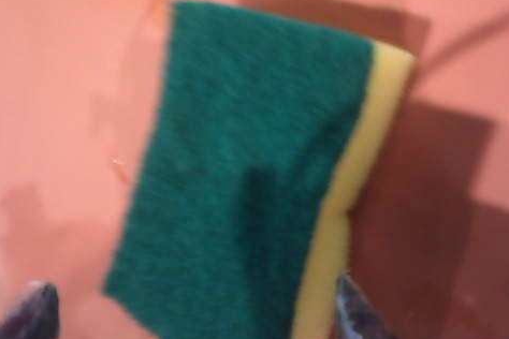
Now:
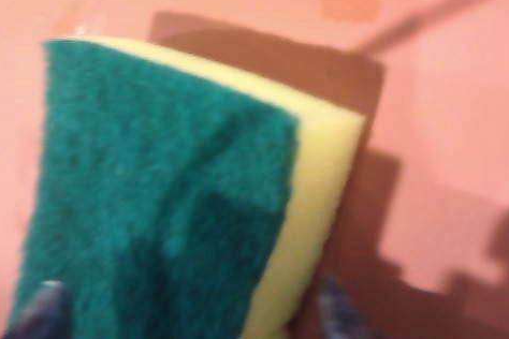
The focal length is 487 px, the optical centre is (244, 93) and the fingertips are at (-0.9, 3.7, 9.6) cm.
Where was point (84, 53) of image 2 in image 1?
[204, 7]
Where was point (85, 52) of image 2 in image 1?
[205, 6]
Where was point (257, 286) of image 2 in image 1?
[335, 165]
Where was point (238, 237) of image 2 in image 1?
[327, 126]
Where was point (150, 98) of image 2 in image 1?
[259, 34]
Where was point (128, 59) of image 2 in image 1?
[241, 11]
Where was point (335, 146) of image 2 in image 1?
[395, 70]
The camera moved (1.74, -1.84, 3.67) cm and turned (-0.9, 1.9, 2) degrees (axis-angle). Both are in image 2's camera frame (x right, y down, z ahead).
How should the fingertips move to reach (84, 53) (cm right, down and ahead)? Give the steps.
Same point in image 1: (204, 7)
Lens distortion: small
Corrected for the turn = (204, 7) rotated by (0.9, -1.9, -2) degrees = (184, 1)
Disparity in x = 184 - 84 = 100 px
Pixels from centre = 184 - 244 = -60 px
Depth = (focal length * move right - pixels from centre * move ahead) / disparity = (487 * 1.74 - (-60) * 3.67) / 100 = (847.38 - (-220.2)) / 100 = 1067.58 / 100 = 10.7 cm
Right of the camera = (x - centre x) * depth / focal length = (84 - 244) * 10.7 / 487 = -3.5 cm
Down from the camera = (y - centre y) * depth / focal length = (53 - 93) * 10.7 / 487 = -0.9 cm
From the fingertips = (right, down, depth) - fingertips = (-3.5, -0.9, 10.7) - (-0.9, 3.7, 9.6) = (-2.6, -4.6, 1.1) cm
Between the fingers? no
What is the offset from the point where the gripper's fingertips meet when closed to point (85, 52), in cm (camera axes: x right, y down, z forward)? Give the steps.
Same point in image 1: (205, 6)
Lens distortion: small
Corrected for the turn = (205, 6) rotated by (0.9, -1.9, -2) degrees = (185, -1)
Disparity in x = 185 - 85 = 100 px
Pixels from centre = 185 - 244 = -59 px
Depth = (focal length * move right - pixels from centre * move ahead) / disparity = (487 * 1.74 - (-59) * 3.67) / 100 = (847.38 - (-216.53)) / 100 = 1063.91 / 100 = 10.6 cm
Right of the camera = (x - centre x) * depth / focal length = (85 - 244) * 10.6 / 487 = -3.5 cm
Down from the camera = (y - centre y) * depth / focal length = (52 - 93) * 10.6 / 487 = -0.9 cm
From the fingertips = (right, down, depth) - fingertips = (-3.5, -0.9, 10.6) - (-0.9, 3.7, 9.6) = (-2.6, -4.6, 1.0) cm
Between the fingers? no
